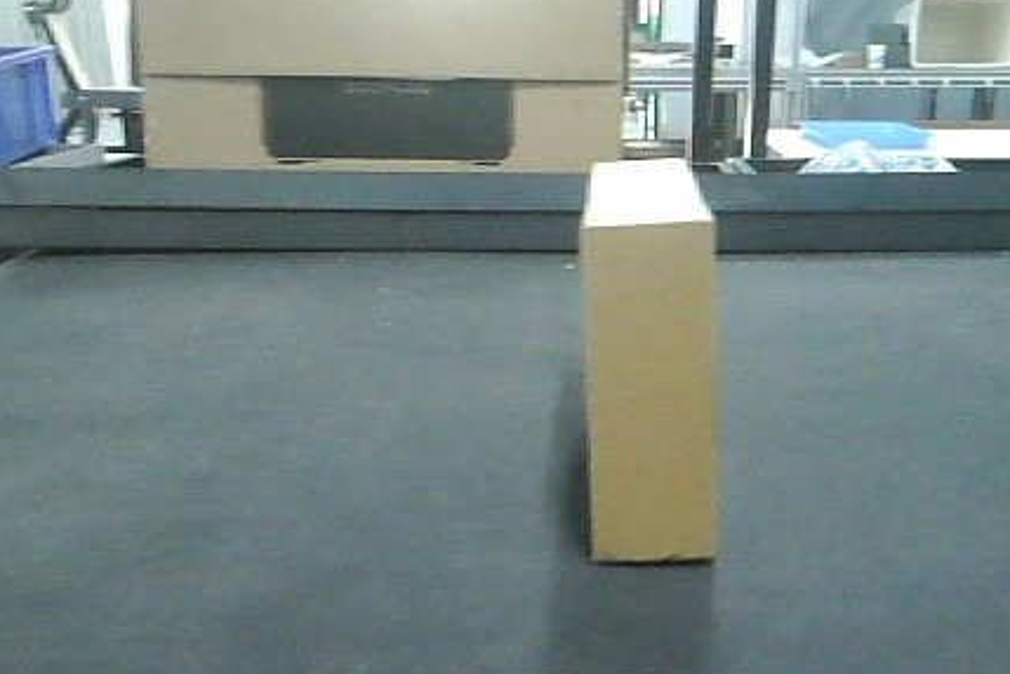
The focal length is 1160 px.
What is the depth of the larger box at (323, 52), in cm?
107.2
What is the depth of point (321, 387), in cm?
74.8
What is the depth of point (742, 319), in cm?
92.5
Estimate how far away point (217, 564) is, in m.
0.506
